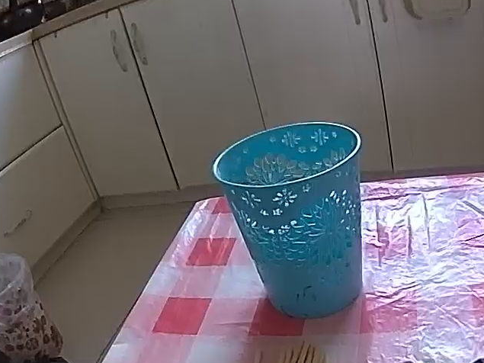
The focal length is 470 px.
### What gripper opening do I need for the teal perforated basket, in mm? Leave out the unit.
109

### Give an estimate of the overall length of the teal perforated basket. Use mm. Leave out the unit.
188

### Estimate the distance from the camera to the teal perforated basket. Use mm. Leave out the unit.
478

### what depth is the red-and-white checked cloth at
Use mm. Leave out the unit.
456

